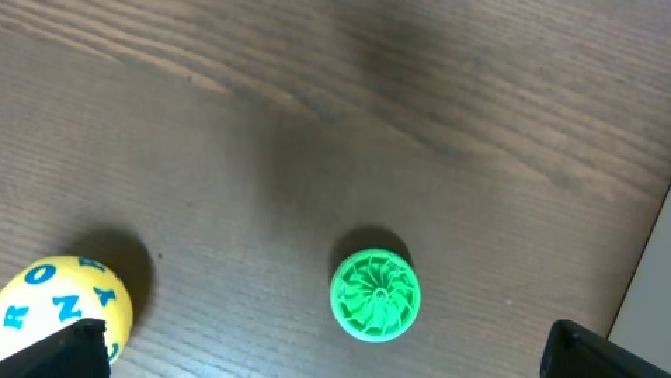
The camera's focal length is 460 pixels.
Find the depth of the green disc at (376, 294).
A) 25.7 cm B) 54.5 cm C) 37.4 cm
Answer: A
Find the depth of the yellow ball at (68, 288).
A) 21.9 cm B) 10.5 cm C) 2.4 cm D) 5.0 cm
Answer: A
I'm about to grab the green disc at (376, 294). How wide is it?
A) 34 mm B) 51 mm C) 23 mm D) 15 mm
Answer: B
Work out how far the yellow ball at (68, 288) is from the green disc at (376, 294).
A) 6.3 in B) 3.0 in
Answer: A
